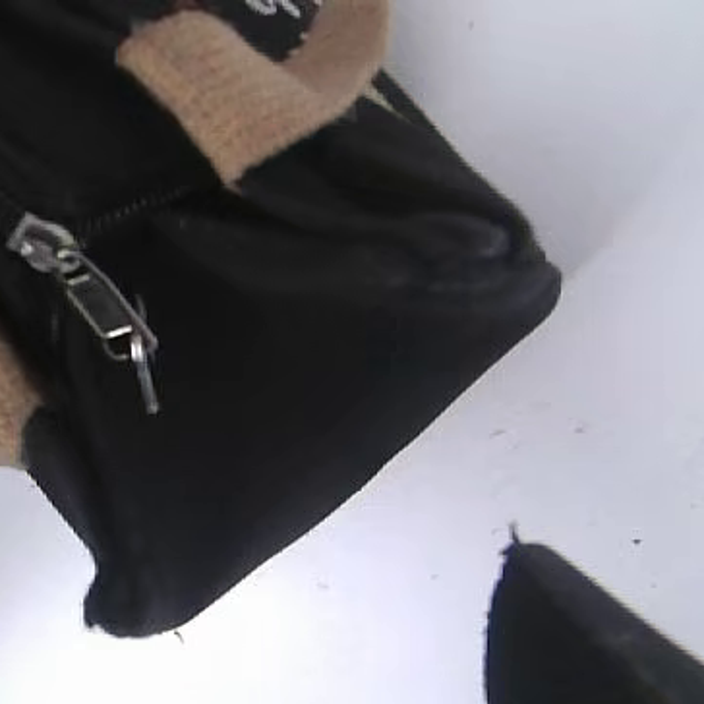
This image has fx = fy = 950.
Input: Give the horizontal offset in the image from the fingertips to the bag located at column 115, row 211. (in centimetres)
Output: left 2.1 centimeters
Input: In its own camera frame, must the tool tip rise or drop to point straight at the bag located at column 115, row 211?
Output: up
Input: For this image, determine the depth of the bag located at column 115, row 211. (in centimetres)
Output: 17.4 centimeters
